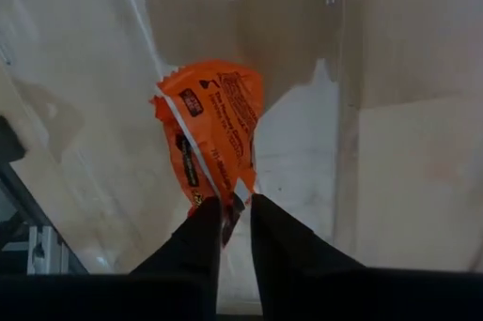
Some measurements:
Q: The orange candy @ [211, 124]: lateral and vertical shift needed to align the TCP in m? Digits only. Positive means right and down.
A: [-0.01, -0.03]
